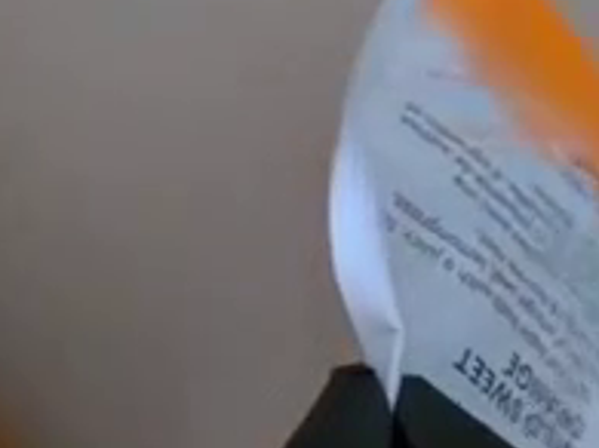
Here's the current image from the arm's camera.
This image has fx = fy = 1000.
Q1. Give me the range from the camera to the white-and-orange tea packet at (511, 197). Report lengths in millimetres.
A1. 127

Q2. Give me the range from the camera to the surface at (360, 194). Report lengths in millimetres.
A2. 113

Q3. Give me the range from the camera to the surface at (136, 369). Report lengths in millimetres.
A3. 209

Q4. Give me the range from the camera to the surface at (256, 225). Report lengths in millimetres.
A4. 207

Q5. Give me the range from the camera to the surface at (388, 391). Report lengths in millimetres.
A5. 99

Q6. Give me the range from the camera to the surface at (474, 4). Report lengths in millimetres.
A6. 129

